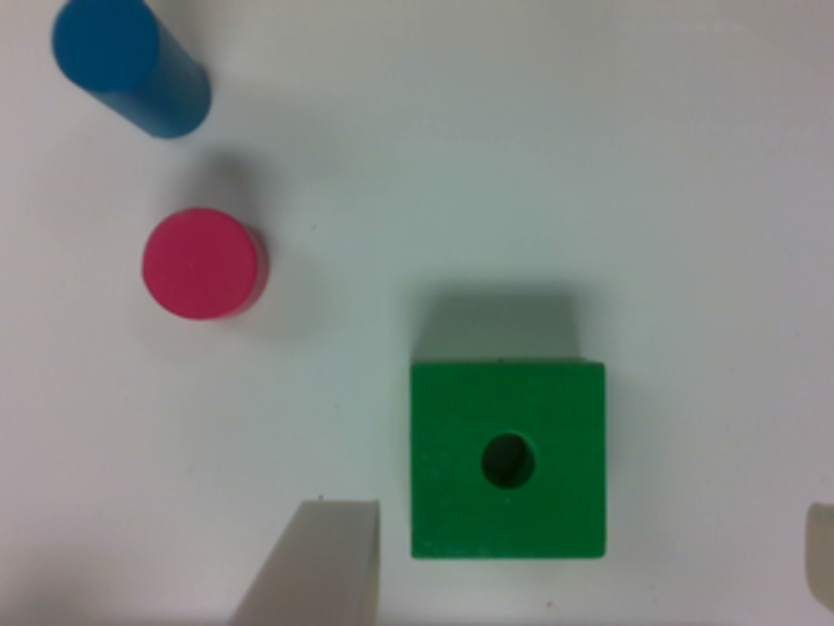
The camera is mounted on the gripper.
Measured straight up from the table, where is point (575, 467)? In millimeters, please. Its height is 31 mm.
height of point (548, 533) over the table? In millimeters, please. It's 31 mm up.
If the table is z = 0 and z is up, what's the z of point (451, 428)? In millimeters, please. It's 31 mm up.
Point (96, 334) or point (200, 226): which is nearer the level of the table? Point (96, 334) is lower.
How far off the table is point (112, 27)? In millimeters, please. Its height is 58 mm.
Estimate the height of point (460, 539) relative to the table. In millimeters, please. It's 31 mm up.
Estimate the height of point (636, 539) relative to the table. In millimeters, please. It's 0 mm up.
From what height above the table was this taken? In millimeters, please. The camera is at 273 mm.
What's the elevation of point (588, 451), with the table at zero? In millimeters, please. It's 31 mm up.
